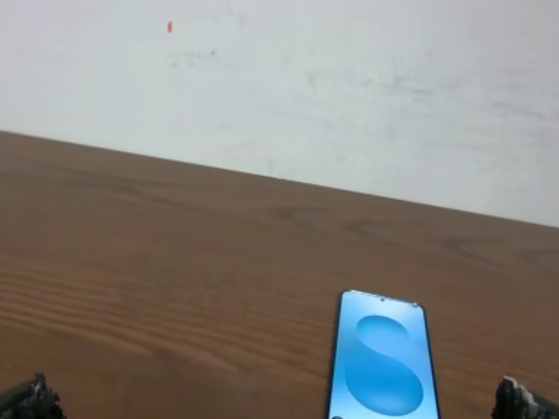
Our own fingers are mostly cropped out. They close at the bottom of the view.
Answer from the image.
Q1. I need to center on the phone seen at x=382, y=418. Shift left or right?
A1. That's right.

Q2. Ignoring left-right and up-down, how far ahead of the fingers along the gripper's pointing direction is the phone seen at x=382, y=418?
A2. 6 in.

